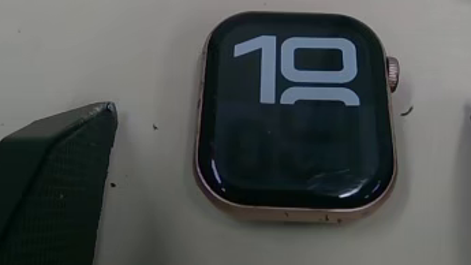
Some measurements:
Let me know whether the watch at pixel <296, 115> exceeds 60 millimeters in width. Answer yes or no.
No

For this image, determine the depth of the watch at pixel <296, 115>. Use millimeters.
About 95 millimeters

